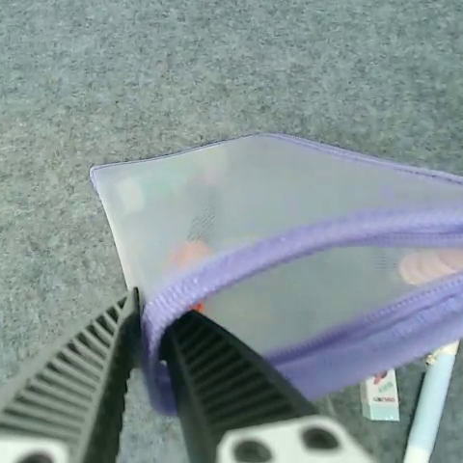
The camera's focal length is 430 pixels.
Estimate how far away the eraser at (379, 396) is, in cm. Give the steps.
True size ≈ 2.1 cm
Edges: (360, 398), (397, 395)
Size in the image = √((397 - 360)² + (398 - 395)²) = 37 px
Distance from the camera = focal length · true size / size in the image = 430 · 2.1 / 37 = 24.4 cm
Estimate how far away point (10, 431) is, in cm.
7.6
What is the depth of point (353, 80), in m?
0.319
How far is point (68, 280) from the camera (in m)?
0.287
